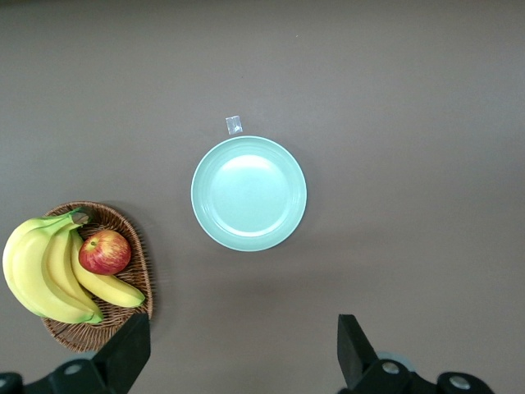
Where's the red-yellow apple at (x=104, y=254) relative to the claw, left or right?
left

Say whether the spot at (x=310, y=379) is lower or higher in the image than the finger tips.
lower

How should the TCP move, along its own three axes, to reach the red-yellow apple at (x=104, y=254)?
left: 247 mm, down: 55 mm and forward: 338 mm

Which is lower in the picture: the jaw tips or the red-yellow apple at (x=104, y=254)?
the jaw tips

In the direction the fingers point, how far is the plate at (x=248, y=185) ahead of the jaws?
403 mm

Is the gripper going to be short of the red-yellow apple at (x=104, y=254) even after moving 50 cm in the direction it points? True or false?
false

